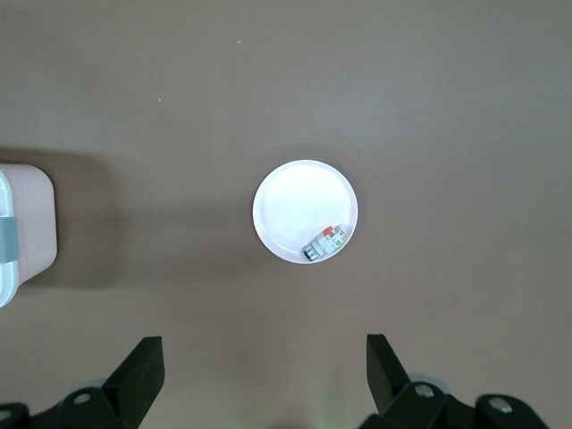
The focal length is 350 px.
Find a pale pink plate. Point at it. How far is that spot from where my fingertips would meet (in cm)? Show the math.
Where the fingertips would meet: at (265, 341), depth ~ 16.4 cm
Pale pink plate: at (295, 210), depth ~ 62.0 cm
Forward = object depth - fingertip depth = 62.0 - 16.4 = 45.6 cm
Right of the fingertips ~ 2.4 cm
Down from the fingertips ~ -6.9 cm
Total distance = sqrt(forward**2 + right**2 + down**2) = sqrt(45.6**2 + 2.4**2 + (-6.9)**2) = 46.2 cm
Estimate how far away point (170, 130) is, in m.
0.606
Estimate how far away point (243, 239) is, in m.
0.637
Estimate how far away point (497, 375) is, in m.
0.675
